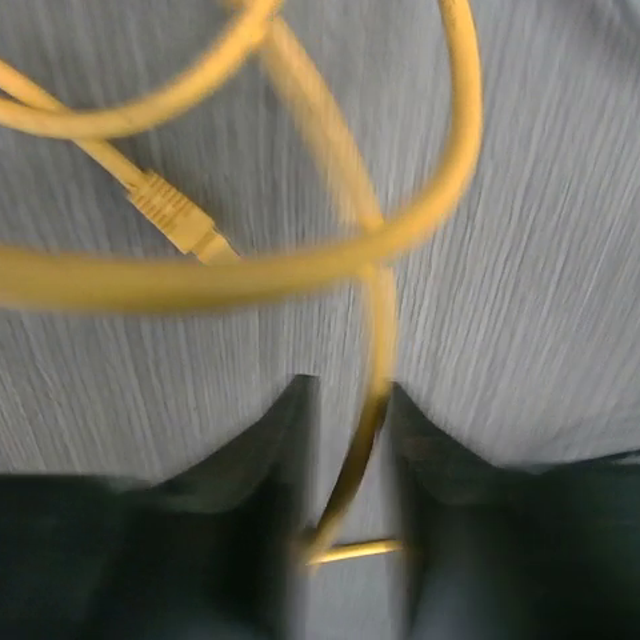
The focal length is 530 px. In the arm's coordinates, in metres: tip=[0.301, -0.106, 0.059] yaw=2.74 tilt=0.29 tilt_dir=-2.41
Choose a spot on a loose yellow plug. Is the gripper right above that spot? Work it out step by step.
Loose yellow plug: pixel (179, 214)
Going straight down, the gripper lands at: (332, 298)
Offset right in the image ≈ -0.046 m
Offset up in the image ≈ 0.037 m
Image right, in the arm's axes = (cos(yaw), sin(yaw)) = (cos(2.74), sin(2.74)) = (-0.920, 0.391)
Image up, in the arm's axes = (-sin(yaw), cos(yaw)) = (-0.391, -0.920)
Move = offset right * image right + offset up * image up = -0.046 * (-0.920, 0.391) + 0.037 * (-0.391, -0.920) = (0.028, -0.052) m
New position = tip + move = (0.301, -0.106) + (0.028, -0.052) = (0.329, -0.158) m
Length of the move = sqrt(0.028^2 + (-0.052)^2) = 0.059 m
Lined up (within 0.02 m)? 0.059 >= 0.02, so no
